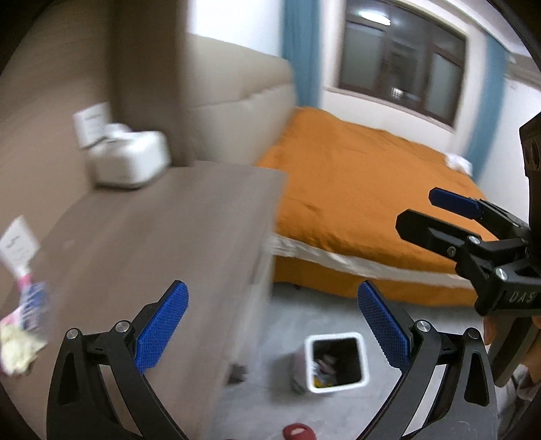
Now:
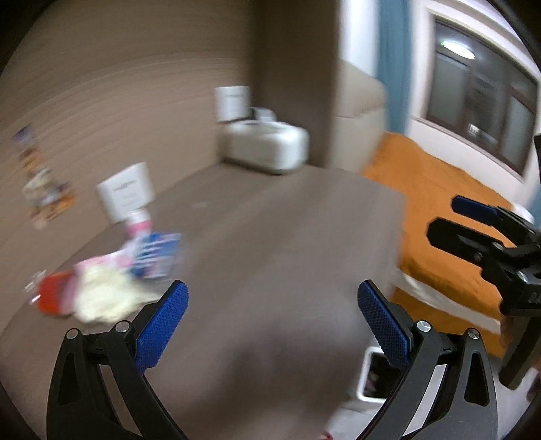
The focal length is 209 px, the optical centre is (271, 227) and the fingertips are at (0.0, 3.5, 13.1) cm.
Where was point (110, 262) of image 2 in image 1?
[13, 319]
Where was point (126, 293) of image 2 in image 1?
[25, 345]
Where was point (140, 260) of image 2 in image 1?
[23, 314]
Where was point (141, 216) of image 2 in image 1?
[26, 269]
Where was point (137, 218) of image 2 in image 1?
[23, 272]
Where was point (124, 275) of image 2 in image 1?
[19, 329]
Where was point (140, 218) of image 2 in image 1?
[25, 271]
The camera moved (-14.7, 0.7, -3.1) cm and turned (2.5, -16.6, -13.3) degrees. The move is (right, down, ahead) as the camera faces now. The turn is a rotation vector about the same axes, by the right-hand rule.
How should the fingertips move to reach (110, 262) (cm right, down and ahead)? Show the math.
In image 1: (13, 319)
Lens distortion: too large to triangulate
Depth by eye ≈ 23.5 cm
Right of the camera ≈ -23.5 cm
Down from the camera ≈ 5.2 cm
From the fingertips = (right, down, depth) - fingertips = (-23.5, 5.2, 23.5) - (0.0, 3.5, 13.1) = (-23.5, 1.7, 10.4) cm
Between the fingers? no
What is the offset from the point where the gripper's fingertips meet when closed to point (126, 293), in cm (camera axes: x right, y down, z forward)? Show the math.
In image 1: (25, 345)
Lens distortion: too large to triangulate
Depth by eye ≈ 19.7 cm
Right of the camera ≈ -17.3 cm
Down from the camera ≈ 8.0 cm
From the fingertips = (right, down, depth) - fingertips = (-17.3, 8.0, 19.7) - (0.0, 3.5, 13.1) = (-17.3, 4.5, 6.6) cm
Between the fingers? no
